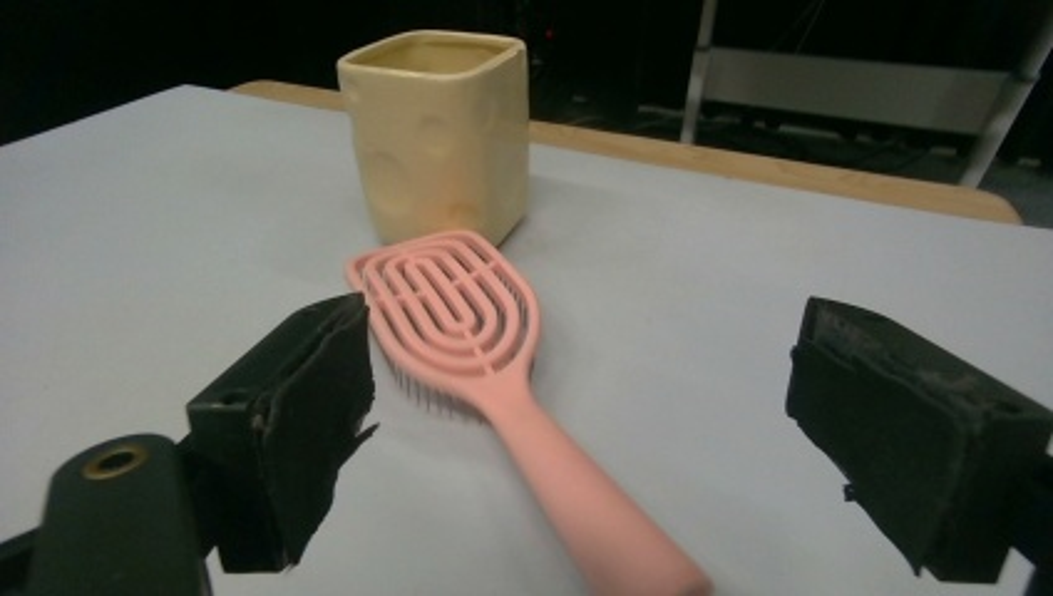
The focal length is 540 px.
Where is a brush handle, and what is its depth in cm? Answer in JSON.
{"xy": [629, 559], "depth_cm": 15.7}
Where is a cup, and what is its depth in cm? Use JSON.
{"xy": [433, 83], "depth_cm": 25.2}
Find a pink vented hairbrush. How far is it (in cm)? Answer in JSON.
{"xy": [455, 321], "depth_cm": 24.0}
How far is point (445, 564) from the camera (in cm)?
18.5
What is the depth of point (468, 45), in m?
0.316
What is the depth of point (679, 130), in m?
1.936
